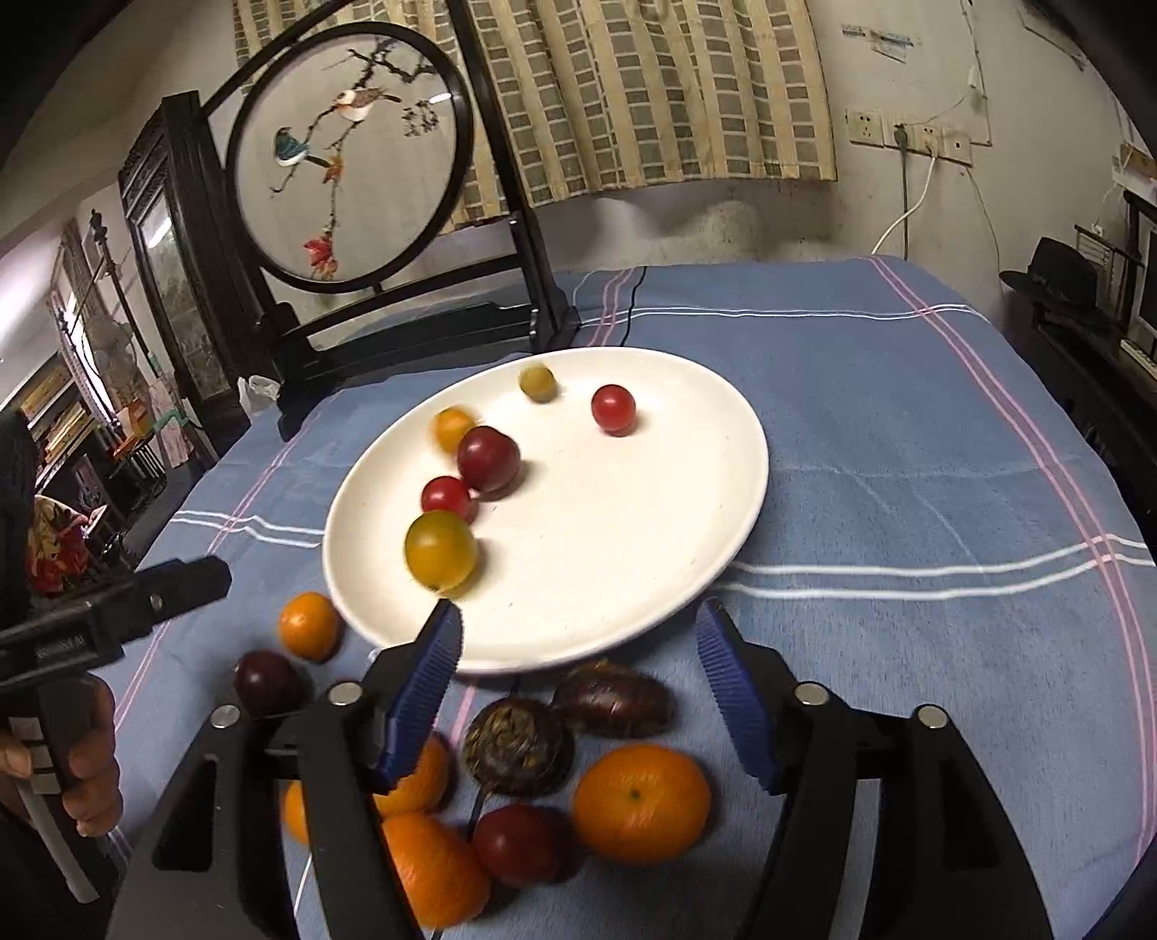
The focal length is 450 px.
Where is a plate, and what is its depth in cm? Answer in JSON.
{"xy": [612, 533], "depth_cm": 22.8}
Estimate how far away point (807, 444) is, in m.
0.248
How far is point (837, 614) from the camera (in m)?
0.167
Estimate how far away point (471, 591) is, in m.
0.219
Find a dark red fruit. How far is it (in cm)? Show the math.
Position in the image: (488, 455)
Edge pixels: (459, 445), (515, 476)
Apparent size = sqrt((515 - 459)**2 + (476 - 445)**2) = 64 px
Actual size ~ 3.7 cm
Depth = focal length * actual size / apparent size = 450 * 3.7 / 64 = 26.0 cm
